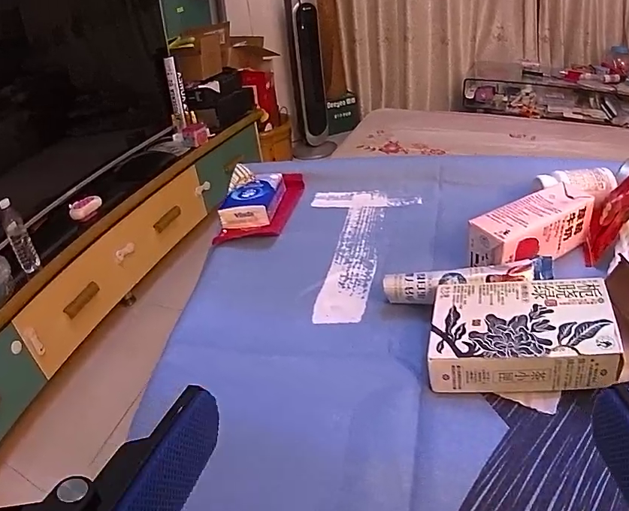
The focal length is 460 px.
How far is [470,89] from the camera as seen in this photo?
2.442 m

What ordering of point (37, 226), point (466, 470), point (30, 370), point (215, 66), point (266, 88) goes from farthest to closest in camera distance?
point (266, 88)
point (215, 66)
point (37, 226)
point (30, 370)
point (466, 470)

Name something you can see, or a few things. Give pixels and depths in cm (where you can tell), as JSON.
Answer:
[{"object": "floral carton", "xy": [517, 339], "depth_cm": 24.8}, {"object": "pink milk carton", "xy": [528, 226], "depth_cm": 32.1}, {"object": "red cloth", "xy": [283, 213], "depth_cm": 48.4}, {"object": "TV", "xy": [6, 110]}, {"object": "blue tablecloth", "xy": [329, 448], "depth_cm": 25.2}, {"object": "red wrapper", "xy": [626, 207], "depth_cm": 32.4}]

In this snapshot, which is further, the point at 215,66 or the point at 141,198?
the point at 215,66

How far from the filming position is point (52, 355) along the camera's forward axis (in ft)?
4.103

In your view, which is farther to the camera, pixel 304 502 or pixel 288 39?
pixel 288 39

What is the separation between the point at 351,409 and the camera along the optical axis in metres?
0.273

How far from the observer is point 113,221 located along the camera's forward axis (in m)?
1.475

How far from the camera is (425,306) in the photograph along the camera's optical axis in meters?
0.338

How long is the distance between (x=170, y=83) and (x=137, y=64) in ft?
0.599

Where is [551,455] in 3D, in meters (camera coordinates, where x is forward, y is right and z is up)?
(0.217, 0.129, -0.113)

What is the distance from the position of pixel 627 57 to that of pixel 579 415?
2.859 meters

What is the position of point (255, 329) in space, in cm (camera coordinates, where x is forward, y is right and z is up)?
(34.9, -4.6, -5.6)

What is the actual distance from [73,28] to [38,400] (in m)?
1.308

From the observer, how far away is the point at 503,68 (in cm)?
248.2

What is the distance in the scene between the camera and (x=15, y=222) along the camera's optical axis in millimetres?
1169

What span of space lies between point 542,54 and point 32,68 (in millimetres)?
2716

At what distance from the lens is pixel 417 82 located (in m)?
2.725
